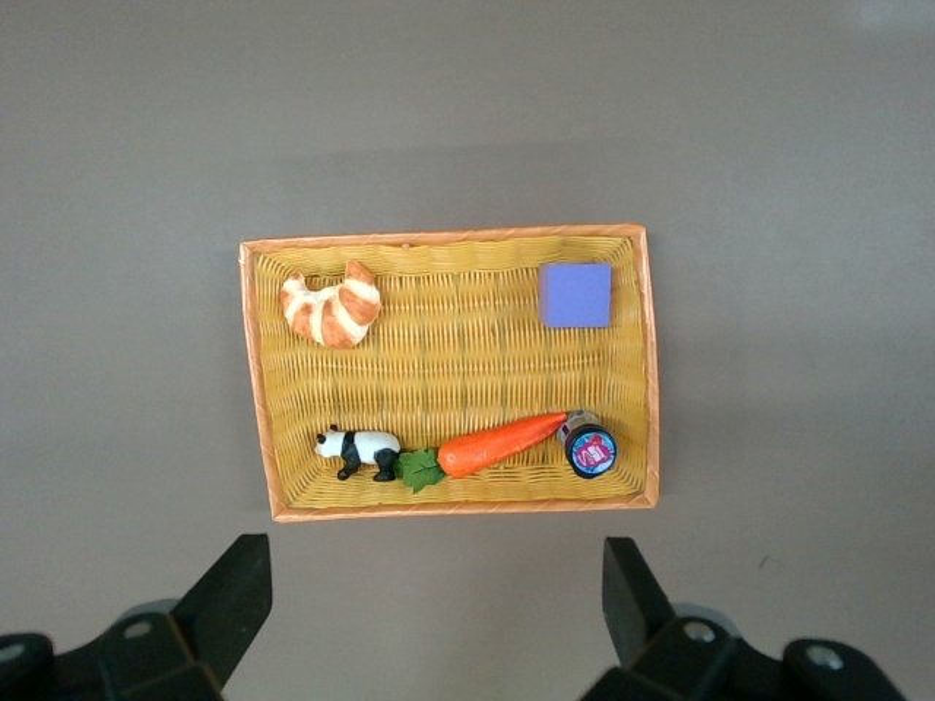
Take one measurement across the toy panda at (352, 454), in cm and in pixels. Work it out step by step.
Actual size ≈ 8.7 cm
Edge pixels: (315, 449), (396, 461)
Apparent size = sqrt((396 - 315)^2 + (461 - 449)^2) = 82 px
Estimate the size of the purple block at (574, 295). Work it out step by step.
Actual size ≈ 6.7 cm
Edge pixels: (539, 295), (609, 295)
Apparent size = 609 - 539 = 70 px
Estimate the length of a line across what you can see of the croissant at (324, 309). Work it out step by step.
Actual size ≈ 9.6 cm
Edge pixels: (286, 319), (379, 297)
Apparent size = sqrt((379 - 286)^2 + (319 - 297)^2) = 96 px
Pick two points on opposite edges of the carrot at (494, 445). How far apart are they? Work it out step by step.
Actual size ≈ 13.3 cm
Edge pixels: (439, 464), (559, 424)
Apparent size = sqrt((559 - 439)^2 + (464 - 424)^2) = 126 px
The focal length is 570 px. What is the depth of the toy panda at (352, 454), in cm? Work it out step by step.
Depth = focal length * actual size / apparent size = 570 * 8.7 / 82 = 60.5 cm
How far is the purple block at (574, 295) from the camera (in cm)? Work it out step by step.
Depth = focal length * actual size / apparent size = 570 * 6.7 / 70 = 54.6 cm
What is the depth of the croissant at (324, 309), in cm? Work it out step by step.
Depth = focal length * actual size / apparent size = 570 * 9.6 / 96 = 57.0 cm
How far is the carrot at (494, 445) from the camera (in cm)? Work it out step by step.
Depth = focal length * actual size / apparent size = 570 * 13.3 / 126 = 60.2 cm
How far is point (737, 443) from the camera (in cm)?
62.5
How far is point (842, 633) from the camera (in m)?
0.649
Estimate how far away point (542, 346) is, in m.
0.609
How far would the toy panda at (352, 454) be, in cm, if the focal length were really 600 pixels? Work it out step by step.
Depth = focal length * actual size / apparent size = 600 * 8.7 / 82 = 63.7 cm
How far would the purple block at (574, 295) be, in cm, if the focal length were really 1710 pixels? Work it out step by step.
Depth = focal length * actual size / apparent size = 1710 * 6.7 / 70 = 163.7 cm
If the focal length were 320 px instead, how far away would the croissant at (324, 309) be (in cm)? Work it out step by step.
Depth = focal length * actual size / apparent size = 320 * 9.6 / 96 = 32.0 cm
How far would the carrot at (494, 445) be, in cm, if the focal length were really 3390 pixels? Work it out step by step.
Depth = focal length * actual size / apparent size = 3390 * 13.3 / 126 = 357.8 cm
